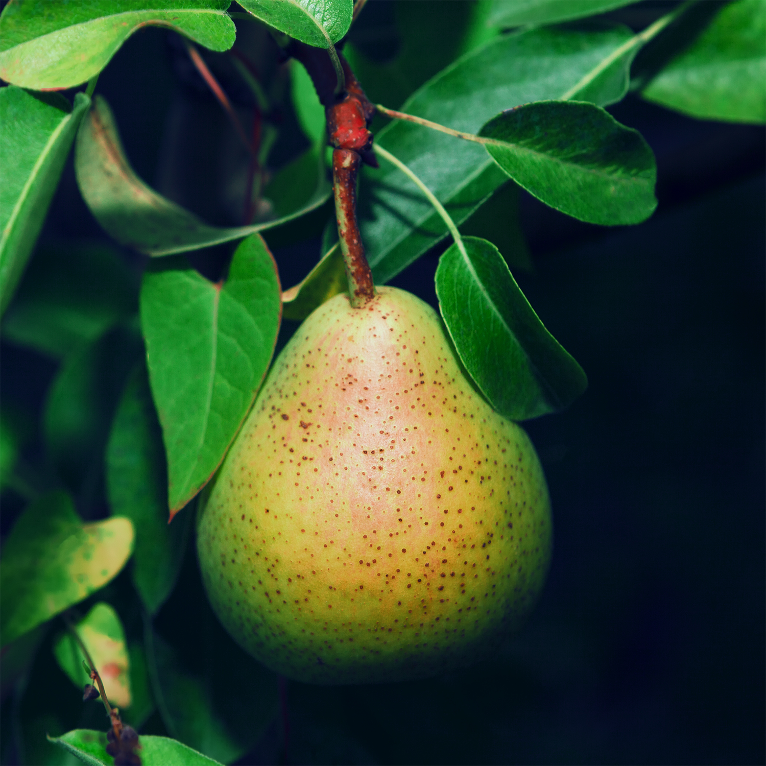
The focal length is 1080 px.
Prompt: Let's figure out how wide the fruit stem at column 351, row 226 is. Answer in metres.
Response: 0.004 m

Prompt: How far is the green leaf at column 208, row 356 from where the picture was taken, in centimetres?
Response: 24.3 cm

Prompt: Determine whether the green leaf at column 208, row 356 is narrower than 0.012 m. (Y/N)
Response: N

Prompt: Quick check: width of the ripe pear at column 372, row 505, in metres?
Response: 0.073 m

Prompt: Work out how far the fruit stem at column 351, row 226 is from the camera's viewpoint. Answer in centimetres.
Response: 22.7 cm

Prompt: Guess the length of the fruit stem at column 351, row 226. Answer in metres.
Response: 0.034 m

